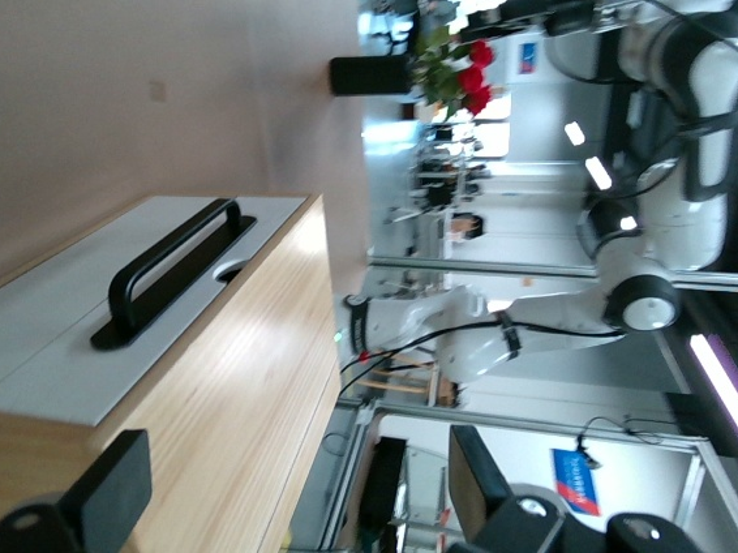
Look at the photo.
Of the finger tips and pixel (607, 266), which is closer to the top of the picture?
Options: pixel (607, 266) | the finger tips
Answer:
pixel (607, 266)
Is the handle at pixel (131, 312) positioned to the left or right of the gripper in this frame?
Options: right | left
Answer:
left
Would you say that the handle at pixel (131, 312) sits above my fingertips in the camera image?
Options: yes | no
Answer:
yes
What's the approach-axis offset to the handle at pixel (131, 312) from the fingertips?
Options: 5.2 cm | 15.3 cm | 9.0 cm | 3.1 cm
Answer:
15.3 cm
